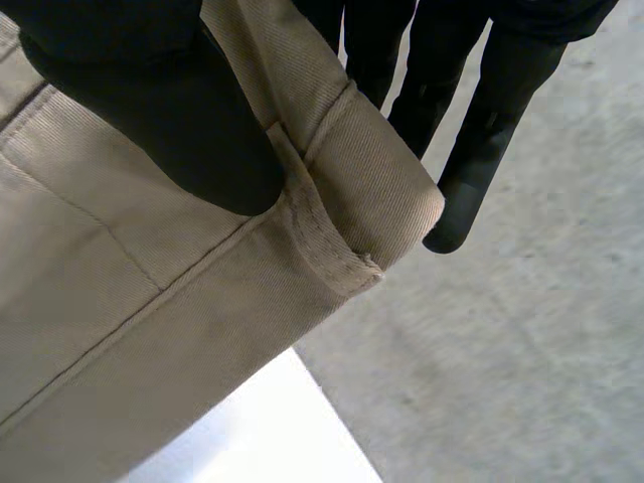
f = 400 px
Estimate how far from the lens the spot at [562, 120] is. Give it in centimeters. 51 centimeters.
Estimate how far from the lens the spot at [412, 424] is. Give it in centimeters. 59 centimeters.
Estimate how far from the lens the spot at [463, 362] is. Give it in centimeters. 56 centimeters.
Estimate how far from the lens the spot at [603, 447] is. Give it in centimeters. 50 centimeters.
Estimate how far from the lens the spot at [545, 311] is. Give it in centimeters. 52 centimeters.
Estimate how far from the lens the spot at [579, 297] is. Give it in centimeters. 51 centimeters.
